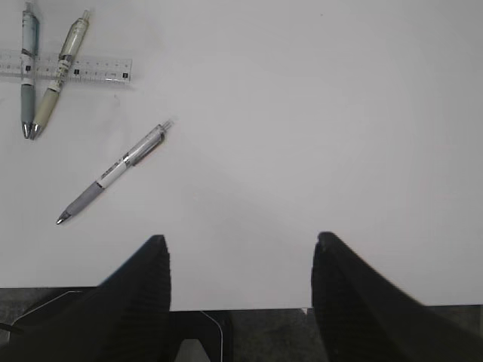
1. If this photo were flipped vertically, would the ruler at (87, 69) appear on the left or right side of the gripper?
Left.
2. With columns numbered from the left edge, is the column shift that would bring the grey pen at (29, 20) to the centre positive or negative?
Positive.
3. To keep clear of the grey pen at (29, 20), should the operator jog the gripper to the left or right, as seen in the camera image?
Right.
